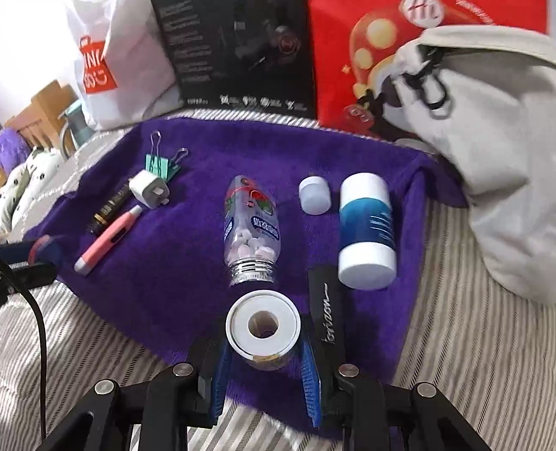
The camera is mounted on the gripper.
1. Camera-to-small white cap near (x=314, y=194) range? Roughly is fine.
0.19m
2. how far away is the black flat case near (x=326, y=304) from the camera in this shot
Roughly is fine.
0.15m
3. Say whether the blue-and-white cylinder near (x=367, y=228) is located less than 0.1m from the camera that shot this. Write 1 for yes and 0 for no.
0
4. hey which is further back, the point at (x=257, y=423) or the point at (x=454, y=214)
the point at (x=454, y=214)
